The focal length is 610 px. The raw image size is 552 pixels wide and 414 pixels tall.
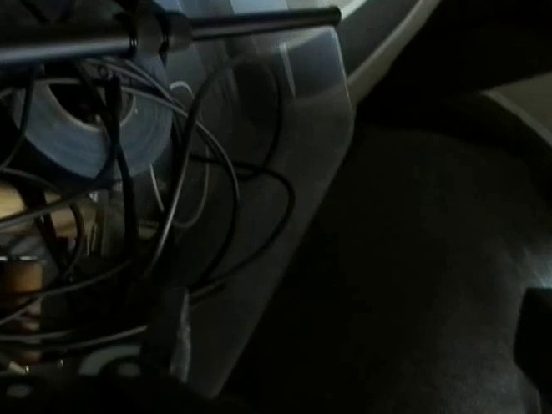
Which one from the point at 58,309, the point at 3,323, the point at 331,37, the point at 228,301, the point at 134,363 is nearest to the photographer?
the point at 134,363

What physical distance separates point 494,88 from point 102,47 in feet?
1.910

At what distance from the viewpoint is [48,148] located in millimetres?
409

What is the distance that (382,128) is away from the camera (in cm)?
79.8

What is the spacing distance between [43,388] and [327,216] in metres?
0.543

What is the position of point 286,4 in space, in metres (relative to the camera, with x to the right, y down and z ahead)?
(0.010, -0.205, 0.636)

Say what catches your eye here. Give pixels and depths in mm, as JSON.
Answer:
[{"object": "tape roll", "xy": [89, 130], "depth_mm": 434}, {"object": "black rod", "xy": [31, 48], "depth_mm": 348}]

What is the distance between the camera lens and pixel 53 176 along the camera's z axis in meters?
0.424

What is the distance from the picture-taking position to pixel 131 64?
458 mm

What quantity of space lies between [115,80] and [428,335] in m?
0.327

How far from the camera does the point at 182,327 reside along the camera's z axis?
137mm

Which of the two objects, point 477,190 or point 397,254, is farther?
point 477,190

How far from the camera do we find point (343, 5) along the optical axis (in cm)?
70.7

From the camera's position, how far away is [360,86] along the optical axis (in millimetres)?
791

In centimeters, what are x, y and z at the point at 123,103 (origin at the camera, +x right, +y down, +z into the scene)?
(-11.5, -7.7, 45.9)

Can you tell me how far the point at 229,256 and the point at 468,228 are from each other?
24.7 cm

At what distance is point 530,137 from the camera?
29.95 inches

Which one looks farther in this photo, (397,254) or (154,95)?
(397,254)
